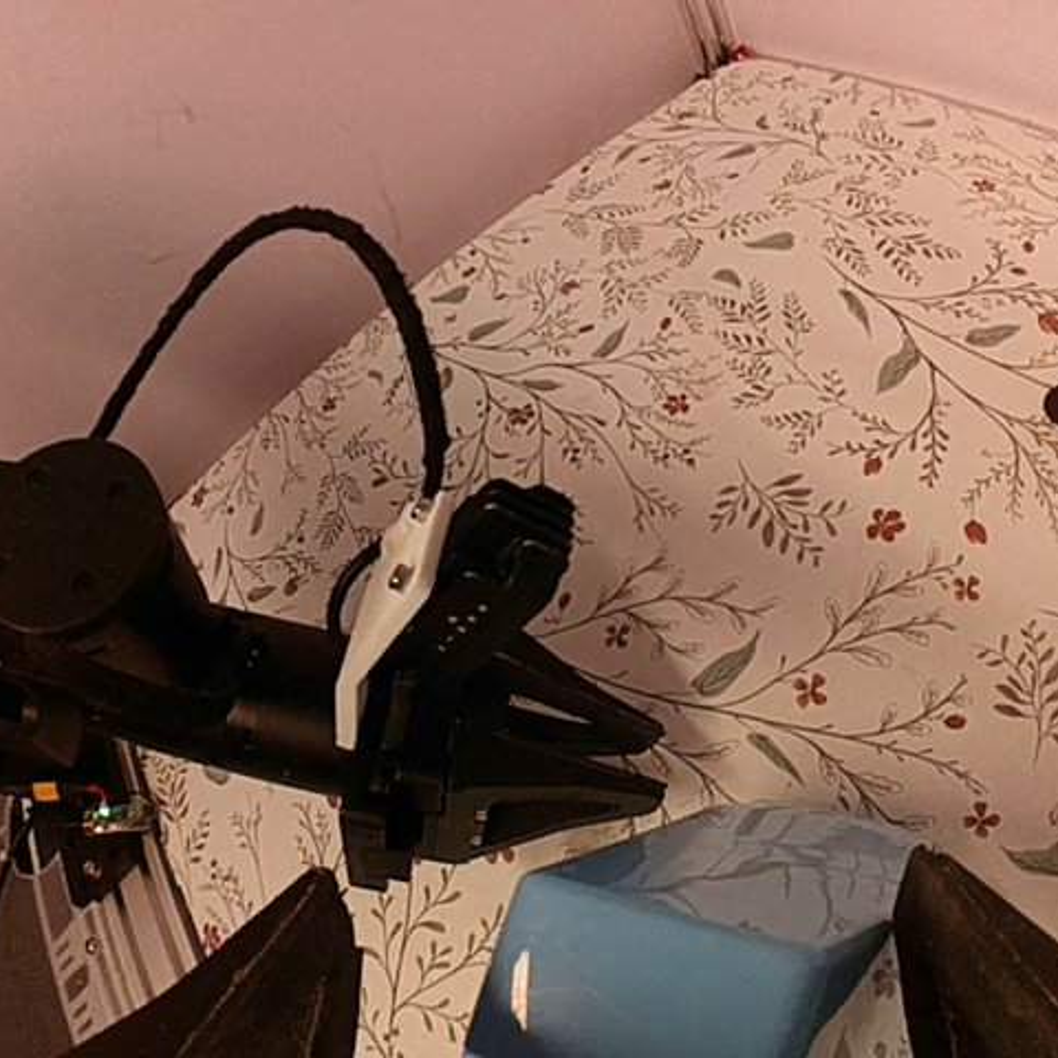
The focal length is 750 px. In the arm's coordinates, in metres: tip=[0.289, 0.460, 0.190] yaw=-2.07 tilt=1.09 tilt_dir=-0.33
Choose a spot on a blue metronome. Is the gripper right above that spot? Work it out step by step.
Blue metronome: at (671, 970)
Where the gripper would land: (627, 908)
Error right in the image ≈ 0.010 m
Error up in the image ≈ -0.010 m
Image right, in the arm's axes = (cos(yaw), sin(yaw)) = (cos(-2.07), sin(-2.07)) = (-0.479, -0.878)
Image up, in the arm's axes = (-sin(yaw), cos(yaw)) = (0.878, -0.479)
Move = error right × image right + error up × image up = 0.010 × (-0.479, -0.878) + (-0.010) × (0.878, -0.479) = (-0.014, -0.004) m
Target = tip + move = (0.289, 0.460) + (-0.014, -0.004) = (0.275, 0.456) m
Length of the move = √((-0.014)² + (-0.004)²) = 0.015 m
Lined up (within 0.02 m)? 0.015 < 0.02, so yes
